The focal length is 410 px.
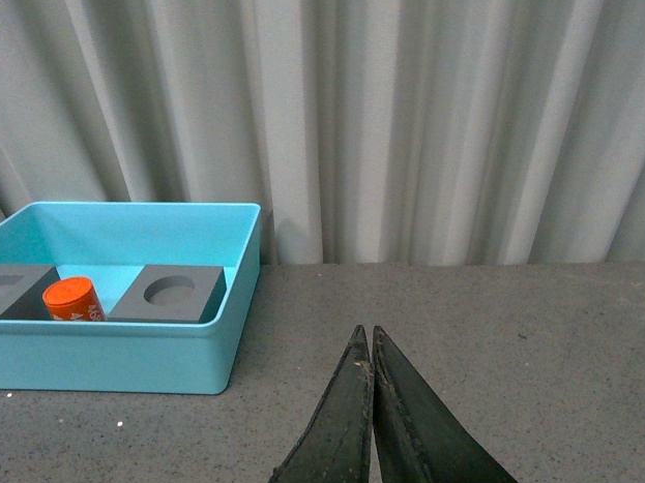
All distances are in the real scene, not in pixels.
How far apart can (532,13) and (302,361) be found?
0.47m

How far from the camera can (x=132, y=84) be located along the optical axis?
506mm

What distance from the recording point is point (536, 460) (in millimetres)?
347

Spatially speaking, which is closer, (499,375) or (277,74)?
(499,375)

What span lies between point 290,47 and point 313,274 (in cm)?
29.5

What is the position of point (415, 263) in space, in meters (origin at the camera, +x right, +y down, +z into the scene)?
(0.146, 0.034, 0.645)

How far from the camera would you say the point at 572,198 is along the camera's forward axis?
0.57 metres

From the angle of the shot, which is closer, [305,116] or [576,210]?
[305,116]

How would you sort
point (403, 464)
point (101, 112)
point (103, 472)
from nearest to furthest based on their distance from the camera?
point (403, 464) < point (103, 472) < point (101, 112)

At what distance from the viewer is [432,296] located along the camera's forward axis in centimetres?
54.5

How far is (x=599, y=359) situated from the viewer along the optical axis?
44.5 cm

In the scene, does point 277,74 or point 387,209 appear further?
point 387,209

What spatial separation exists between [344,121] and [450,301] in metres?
0.27

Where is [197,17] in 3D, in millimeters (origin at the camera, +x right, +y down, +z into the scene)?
(-141, -253, 462)

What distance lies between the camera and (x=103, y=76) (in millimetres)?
467

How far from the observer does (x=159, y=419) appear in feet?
1.26

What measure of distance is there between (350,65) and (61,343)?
1.407ft

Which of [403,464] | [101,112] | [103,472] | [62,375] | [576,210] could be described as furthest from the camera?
[576,210]

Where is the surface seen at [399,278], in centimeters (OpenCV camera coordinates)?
(10.7, 5.2, 57.8)

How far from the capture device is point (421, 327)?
0.49 metres

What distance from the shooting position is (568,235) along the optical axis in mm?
603

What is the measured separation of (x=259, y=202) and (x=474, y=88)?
0.32 metres

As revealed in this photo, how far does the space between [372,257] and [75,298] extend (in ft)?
1.26
